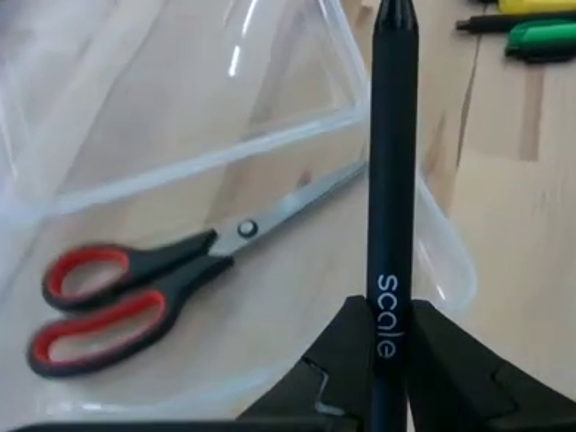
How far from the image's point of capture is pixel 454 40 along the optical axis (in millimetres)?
313

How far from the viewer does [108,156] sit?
30.8 centimetres

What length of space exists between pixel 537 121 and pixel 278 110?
158mm

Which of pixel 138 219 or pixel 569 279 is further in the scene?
pixel 138 219

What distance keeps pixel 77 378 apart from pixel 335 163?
0.572 feet

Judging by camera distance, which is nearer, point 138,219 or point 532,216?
point 532,216

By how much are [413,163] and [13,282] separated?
0.827 feet

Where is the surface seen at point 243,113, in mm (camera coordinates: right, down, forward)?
(-27, -64, 308)

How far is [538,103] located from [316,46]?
150 millimetres

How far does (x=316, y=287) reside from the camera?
0.243m

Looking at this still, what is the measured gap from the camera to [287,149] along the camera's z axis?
28.9 cm

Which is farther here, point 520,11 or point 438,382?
point 520,11

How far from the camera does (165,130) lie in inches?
12.27

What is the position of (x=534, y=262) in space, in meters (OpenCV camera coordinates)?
(0.126, 0.024, 0.230)

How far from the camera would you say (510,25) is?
308 mm

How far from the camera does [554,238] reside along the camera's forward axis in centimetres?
23.4

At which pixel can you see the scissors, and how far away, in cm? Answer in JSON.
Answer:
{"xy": [171, 274], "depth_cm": 25.4}

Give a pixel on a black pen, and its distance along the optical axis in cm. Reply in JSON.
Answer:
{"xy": [388, 188], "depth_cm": 9.6}

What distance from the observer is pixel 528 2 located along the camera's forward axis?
1.010 ft
